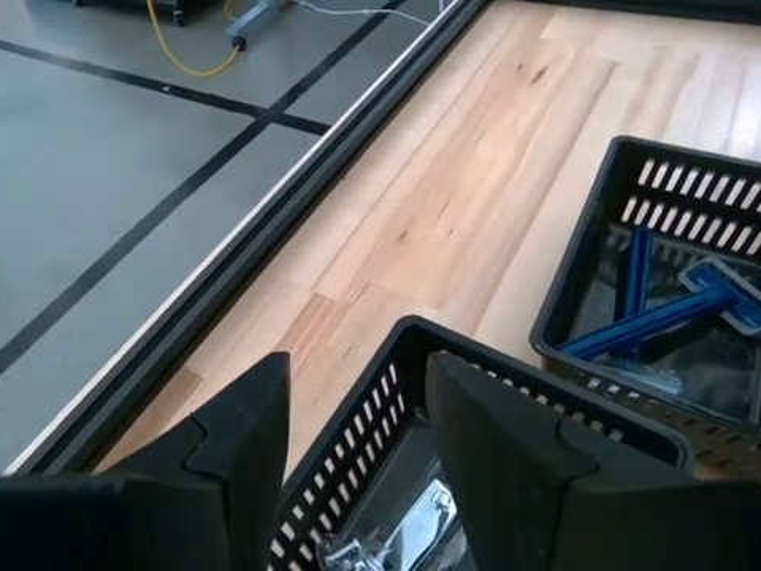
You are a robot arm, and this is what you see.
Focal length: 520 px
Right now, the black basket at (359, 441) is 11.3 centimeters from the gripper tips.
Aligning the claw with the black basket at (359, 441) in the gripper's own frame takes 0.8 centimeters to the right and 7.6 centimeters down.
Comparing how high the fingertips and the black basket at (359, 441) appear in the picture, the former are higher.
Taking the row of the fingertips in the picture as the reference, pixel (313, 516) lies below it.
